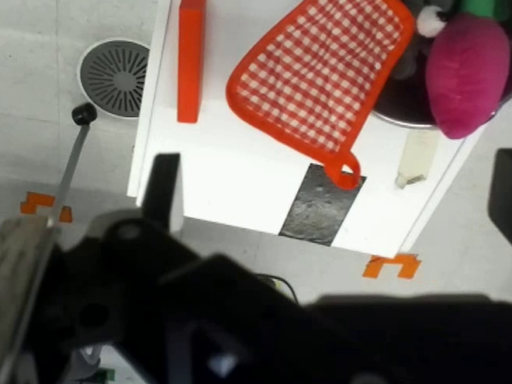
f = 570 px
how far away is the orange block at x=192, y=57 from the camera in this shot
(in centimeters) 37.8
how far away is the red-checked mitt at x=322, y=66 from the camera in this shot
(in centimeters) 33.1
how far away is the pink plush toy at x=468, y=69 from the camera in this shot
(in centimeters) 32.2
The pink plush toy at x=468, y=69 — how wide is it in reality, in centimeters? 4.4
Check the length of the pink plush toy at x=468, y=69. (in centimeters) 7.4
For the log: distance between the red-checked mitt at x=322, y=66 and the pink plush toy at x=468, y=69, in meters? 0.082
